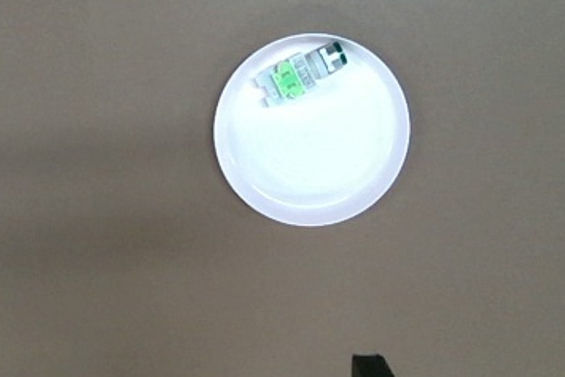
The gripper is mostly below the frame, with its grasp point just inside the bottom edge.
The component is located 42.8 centimeters from the end effector's fingertips.
